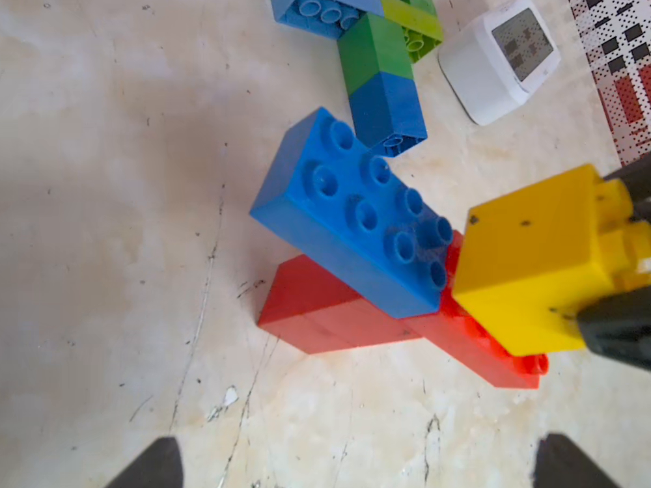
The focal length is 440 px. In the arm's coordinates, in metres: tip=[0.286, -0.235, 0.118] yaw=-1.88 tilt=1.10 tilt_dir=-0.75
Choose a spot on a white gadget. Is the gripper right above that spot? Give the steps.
White gadget: pixel (504, 56)
Going straight down, the gripper lands at: (180, 455)
Gap right in the picture ≈ 0.189 m
Gap up in the picture ≈ 0.263 m
Picture right, in the arm's axes = (cos(yaw), sin(yaw)) = (cos(-1.88), sin(-1.88)) = (-0.304, -0.953)
Picture up, in the arm's axes = (-sin(yaw), cos(yaw)) = (0.953, -0.304)
Move = gap right * picture right + gap up * picture up = 0.189 * (-0.304, -0.953) + 0.263 * (0.953, -0.304) = (0.193, -0.260) m
Target = tip + move = (0.286, -0.235) + (0.193, -0.260) = (0.479, -0.495) m
Length of the move = sqrt(0.193^2 + (-0.260)^2) = 0.324 m
Lined up (within 0.02 m)? 0.324 >= 0.02, so no
